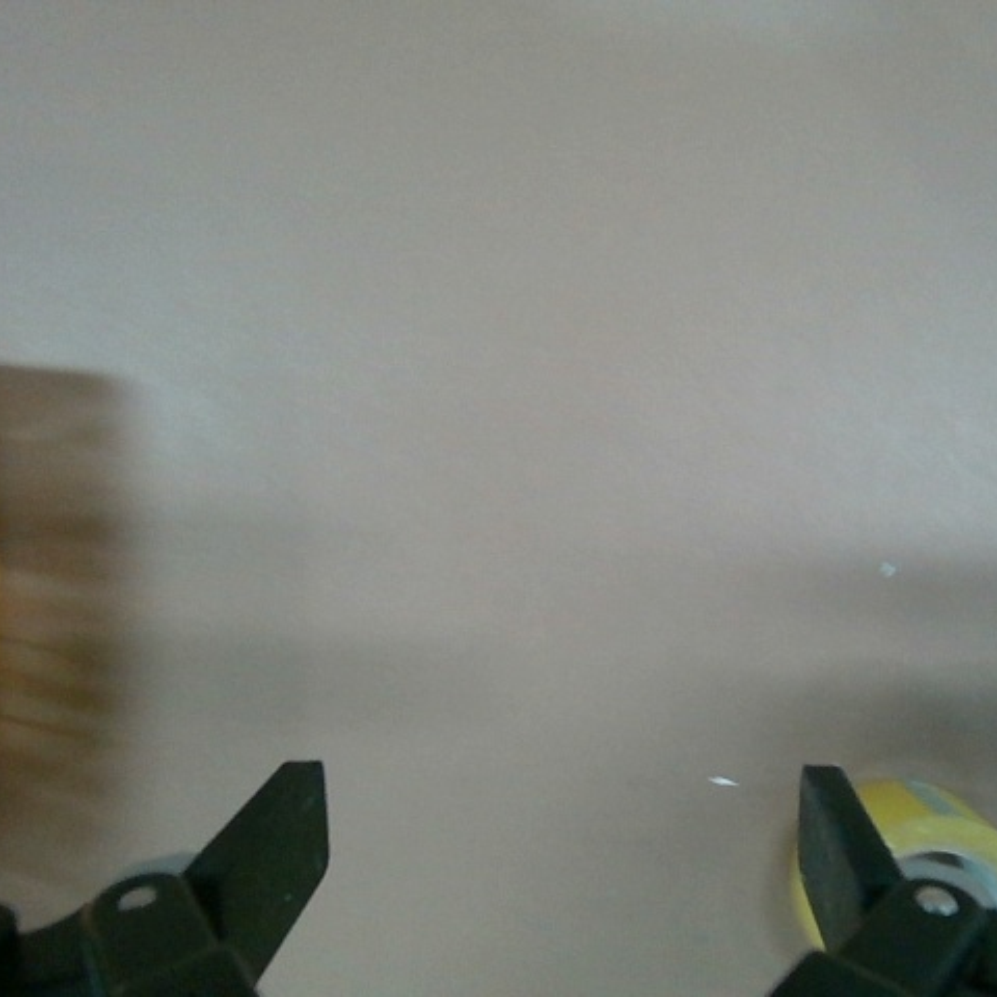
<question>What's the sideways correction so the jaws line up with the roll @ column 937, row 852? Give it in centimeters.</question>
<answer>16.7 cm to the right</answer>
<question>In its own camera frame, must the tool tip rise or drop to point straight at the roll @ column 937, row 852?</question>
<answer>down</answer>
<question>how far ahead of the gripper tips is the roll @ column 937, row 852 along its axis
Give it in centimeters.</question>
<answer>roughly 21.4 cm</answer>
